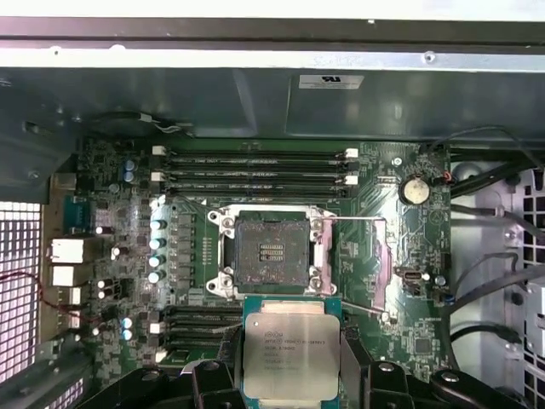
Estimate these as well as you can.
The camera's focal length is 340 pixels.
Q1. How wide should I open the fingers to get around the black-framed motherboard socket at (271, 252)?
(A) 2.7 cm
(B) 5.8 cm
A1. B

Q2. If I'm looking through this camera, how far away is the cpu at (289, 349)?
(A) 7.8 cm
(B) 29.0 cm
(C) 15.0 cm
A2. C

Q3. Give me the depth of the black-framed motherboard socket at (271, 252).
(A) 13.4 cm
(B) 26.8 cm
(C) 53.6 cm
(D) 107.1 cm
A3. B

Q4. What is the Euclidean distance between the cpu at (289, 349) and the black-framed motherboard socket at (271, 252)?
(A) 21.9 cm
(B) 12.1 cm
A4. B

